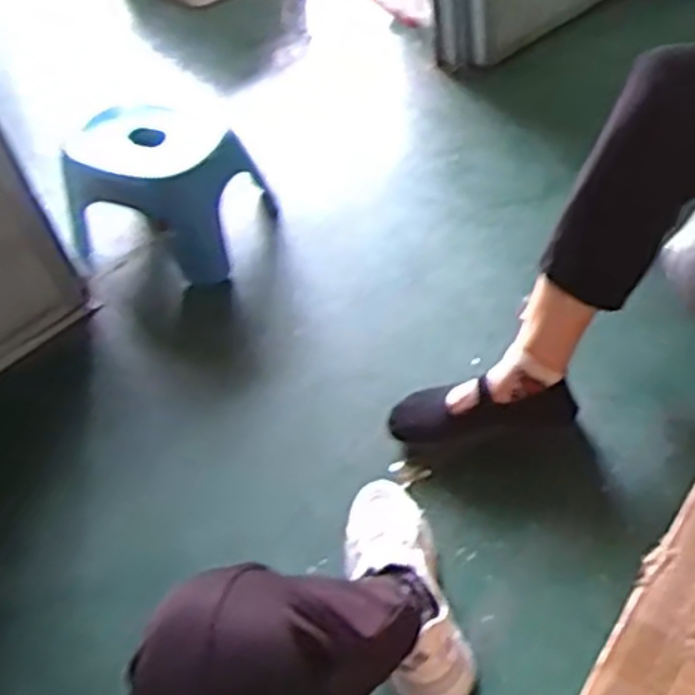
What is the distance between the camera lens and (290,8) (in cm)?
186.1

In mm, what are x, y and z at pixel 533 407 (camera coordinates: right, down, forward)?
(242, 76, 1082)

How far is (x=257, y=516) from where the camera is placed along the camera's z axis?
1.133 metres

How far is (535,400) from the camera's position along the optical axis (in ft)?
3.540

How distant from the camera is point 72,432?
1274 millimetres

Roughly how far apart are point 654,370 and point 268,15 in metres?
1.257

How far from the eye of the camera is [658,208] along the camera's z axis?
39.10 inches

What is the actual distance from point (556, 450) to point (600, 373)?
13.2 cm

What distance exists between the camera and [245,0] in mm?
1957

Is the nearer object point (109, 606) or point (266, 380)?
point (109, 606)

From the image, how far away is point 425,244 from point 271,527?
0.513 m

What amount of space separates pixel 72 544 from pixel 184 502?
13.8 centimetres

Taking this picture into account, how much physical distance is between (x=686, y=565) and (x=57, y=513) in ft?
2.719

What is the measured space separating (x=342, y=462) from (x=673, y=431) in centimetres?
44.0

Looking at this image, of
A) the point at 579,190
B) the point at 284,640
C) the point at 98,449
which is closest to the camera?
the point at 284,640

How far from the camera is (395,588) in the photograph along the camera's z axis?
908mm

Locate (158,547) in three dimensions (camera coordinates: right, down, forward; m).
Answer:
(-0.223, 0.236, 1.118)

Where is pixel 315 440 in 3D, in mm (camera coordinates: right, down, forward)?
(-37, 120, 1186)

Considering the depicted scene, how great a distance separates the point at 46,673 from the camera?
1.064m

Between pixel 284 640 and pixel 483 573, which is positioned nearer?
pixel 284 640

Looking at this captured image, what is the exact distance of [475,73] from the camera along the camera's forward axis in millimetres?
1617

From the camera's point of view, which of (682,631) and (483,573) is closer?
(682,631)

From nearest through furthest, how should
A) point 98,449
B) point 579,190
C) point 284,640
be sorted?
point 284,640 → point 579,190 → point 98,449
